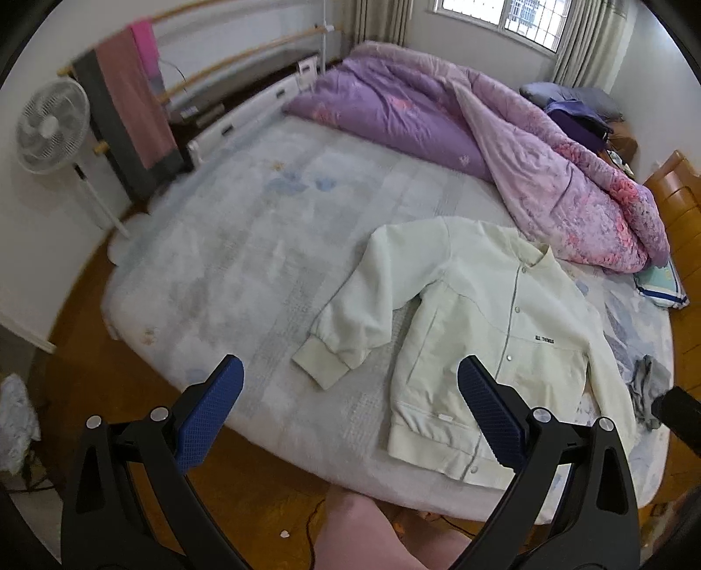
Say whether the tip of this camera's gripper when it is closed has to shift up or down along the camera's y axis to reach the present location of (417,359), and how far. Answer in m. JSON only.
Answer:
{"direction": "down", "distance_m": 0.104}

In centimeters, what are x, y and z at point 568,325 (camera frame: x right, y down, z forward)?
(54.7, 10.7, 50.8)

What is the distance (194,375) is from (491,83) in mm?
1559

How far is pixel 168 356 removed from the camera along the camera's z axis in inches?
17.79

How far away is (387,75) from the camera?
3.003ft

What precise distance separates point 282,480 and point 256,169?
1.095m

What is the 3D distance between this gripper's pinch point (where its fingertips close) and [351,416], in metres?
0.368

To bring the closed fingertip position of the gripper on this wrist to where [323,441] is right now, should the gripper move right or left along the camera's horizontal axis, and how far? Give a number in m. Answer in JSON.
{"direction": "left", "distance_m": 0.048}

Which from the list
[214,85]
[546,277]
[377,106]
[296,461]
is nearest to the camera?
[296,461]

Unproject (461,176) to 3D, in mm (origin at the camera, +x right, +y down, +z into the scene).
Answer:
(353, -339, 761)

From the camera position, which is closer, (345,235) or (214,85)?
(345,235)

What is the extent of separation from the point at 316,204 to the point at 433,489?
2.266ft

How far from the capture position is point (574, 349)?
1.569 ft

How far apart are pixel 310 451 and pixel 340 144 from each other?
0.836 m

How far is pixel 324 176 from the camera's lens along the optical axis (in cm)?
71.0

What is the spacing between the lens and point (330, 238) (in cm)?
61.3

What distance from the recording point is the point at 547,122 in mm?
742

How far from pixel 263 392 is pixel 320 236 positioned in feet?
1.186

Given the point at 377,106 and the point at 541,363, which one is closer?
the point at 541,363

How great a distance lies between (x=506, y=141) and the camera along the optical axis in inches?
26.23

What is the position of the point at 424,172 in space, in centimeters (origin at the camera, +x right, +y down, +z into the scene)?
(22.6, -33.8, 75.4)

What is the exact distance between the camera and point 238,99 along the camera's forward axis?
4.324 ft

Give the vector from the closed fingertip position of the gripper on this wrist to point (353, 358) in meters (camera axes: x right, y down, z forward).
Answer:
(0.005, 0.101, 0.345)

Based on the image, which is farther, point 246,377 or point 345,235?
point 345,235

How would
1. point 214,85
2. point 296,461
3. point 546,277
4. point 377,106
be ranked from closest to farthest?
point 296,461 < point 546,277 < point 377,106 < point 214,85

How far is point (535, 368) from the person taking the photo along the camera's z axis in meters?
0.465

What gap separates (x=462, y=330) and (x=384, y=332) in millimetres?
154
